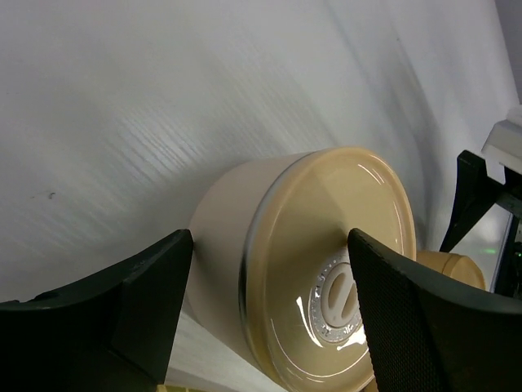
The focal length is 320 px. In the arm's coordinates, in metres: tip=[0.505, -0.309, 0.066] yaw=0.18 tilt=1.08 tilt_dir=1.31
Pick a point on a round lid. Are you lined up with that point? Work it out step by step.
Round lid: at (303, 326)
Spot straight below the gripper: (267, 237)
Error right in the image ≈ -0.001 m
Error up in the image ≈ -0.034 m
Image right, in the arm's axes = (cos(yaw), sin(yaw)) = (cos(0.18), sin(0.18)) = (0.984, 0.179)
Image up, in the arm's axes = (-sin(yaw), cos(yaw)) = (-0.179, 0.984)
Move = error right × image right + error up × image up = -0.001 × (0.984, 0.179) + (-0.034) × (-0.179, 0.984) = (0.005, -0.034) m
Target = tip + move = (0.505, -0.309) + (0.005, -0.034) = (0.510, -0.343) m
Distance to move = √(0.005² + (-0.034)²) = 0.034 m
Lined up (within 0.02 m)? 0.034 ≥ 0.02, so no
